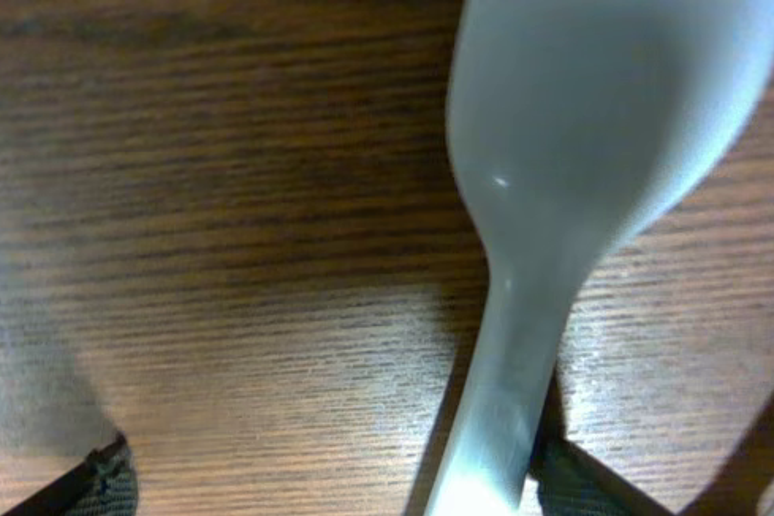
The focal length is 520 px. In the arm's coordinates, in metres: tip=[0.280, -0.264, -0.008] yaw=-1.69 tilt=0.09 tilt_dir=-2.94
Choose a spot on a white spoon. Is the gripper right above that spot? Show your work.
White spoon: pixel (607, 87)
Going straight down, the gripper lands at: (321, 460)
Offset right in the image: about 0.032 m
Offset up in the image: about 0.068 m
Image right, in the arm's axes = (cos(yaw), sin(yaw)) = (cos(-1.69), sin(-1.69)) = (-0.119, -0.993)
Image up, in the arm's axes = (-sin(yaw), cos(yaw)) = (0.993, -0.119)
Move = offset right * image right + offset up * image up = 0.032 * (-0.119, -0.993) + 0.068 * (0.993, -0.119) = (0.064, -0.040) m
New position = tip + move = (0.280, -0.264) + (0.064, -0.040) = (0.344, -0.304) m
Length of the move = sqrt(0.064^2 + (-0.040)^2) = 0.075 m
Lined up (within 0.02 m)? 0.075 >= 0.02, so no
